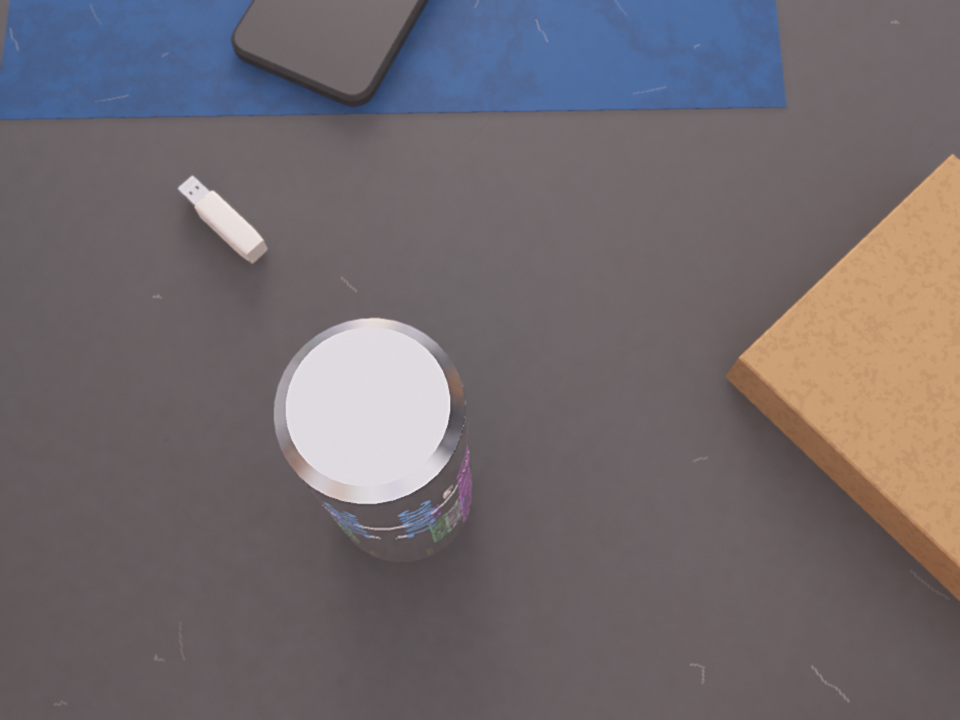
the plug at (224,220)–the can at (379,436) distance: 0.188 meters
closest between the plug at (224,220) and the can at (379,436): the can
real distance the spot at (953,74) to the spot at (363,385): 0.324 meters
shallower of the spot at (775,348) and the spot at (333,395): the spot at (333,395)
